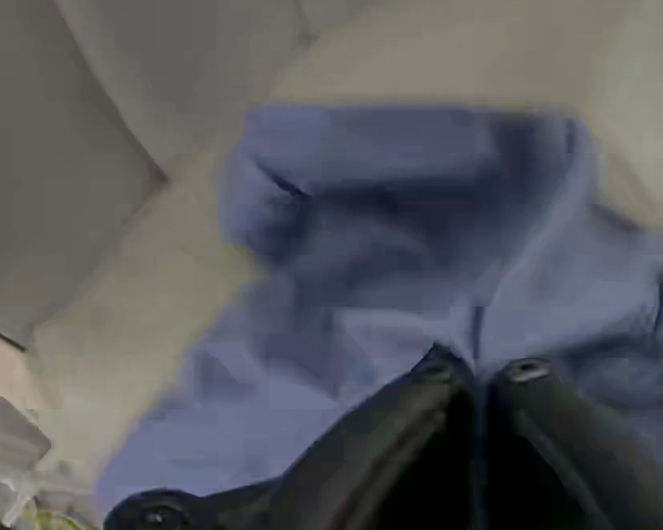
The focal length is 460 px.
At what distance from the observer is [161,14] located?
23.2 centimetres

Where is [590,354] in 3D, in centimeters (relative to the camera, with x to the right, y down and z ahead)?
(11.0, 4.5, 17.9)

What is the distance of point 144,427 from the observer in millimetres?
234

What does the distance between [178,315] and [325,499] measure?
21.2cm

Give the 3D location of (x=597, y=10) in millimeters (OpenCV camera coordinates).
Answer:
(211, -206, 285)

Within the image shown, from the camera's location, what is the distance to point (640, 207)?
0.690 ft

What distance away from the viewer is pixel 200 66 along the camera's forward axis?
0.28 metres

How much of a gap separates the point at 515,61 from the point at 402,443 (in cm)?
29.1

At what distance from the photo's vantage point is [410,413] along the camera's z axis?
3.28 inches

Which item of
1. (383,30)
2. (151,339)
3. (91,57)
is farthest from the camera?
(383,30)

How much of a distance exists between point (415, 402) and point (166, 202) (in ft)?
0.84

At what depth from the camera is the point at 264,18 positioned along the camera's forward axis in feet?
0.95

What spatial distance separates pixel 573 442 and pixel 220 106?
0.30 m

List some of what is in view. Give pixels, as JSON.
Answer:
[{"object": "shirt", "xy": [454, 253]}]

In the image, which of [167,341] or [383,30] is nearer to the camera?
[167,341]

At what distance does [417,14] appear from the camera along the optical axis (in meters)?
0.33

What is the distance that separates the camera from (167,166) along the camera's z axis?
0.30 metres

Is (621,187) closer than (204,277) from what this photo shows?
Yes
